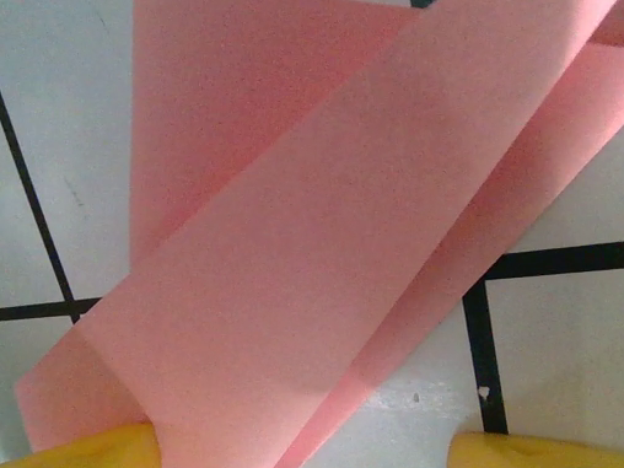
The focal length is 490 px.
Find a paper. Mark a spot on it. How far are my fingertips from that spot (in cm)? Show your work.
Where the fingertips would meet: at (310, 447), depth: about 9.3 cm
Paper: at (342, 157), depth: about 7.2 cm
Ahead = object depth - fingertip depth = 7.2 - 9.3 = -2.1 cm
Right of the fingertips: about 0.4 cm
Down from the fingertips: about -5.1 cm
Total distance = sqrt(ahead^2 + right^2 + down^2) = sqrt((-2.1)^2 + 0.4^2 + (-5.1)^2) = 5.5 cm
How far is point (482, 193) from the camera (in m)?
0.070
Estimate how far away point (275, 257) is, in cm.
8.1
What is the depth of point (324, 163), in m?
0.073
